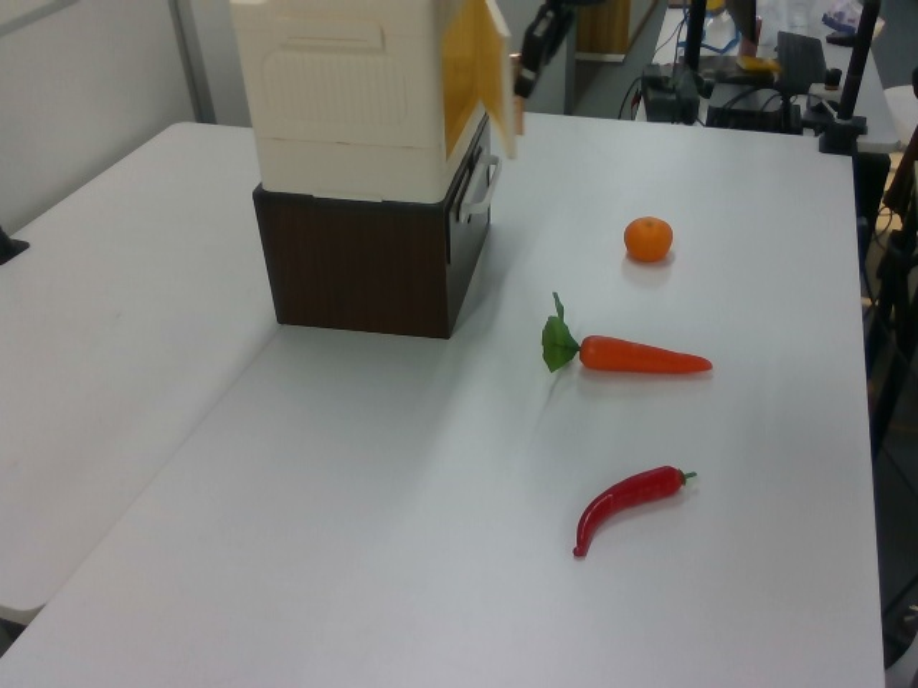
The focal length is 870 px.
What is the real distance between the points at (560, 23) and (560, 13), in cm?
2.2
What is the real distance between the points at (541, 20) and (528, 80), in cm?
8.4
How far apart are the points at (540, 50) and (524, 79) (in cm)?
6.4
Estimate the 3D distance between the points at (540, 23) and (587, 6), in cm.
5.7
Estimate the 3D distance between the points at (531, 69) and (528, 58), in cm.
2.2
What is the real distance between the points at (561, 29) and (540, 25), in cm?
3.8
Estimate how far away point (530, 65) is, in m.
1.020
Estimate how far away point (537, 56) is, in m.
0.999
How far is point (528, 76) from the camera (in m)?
1.046
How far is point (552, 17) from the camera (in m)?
0.979
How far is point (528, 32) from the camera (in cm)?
97.5
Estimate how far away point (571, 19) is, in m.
1.018
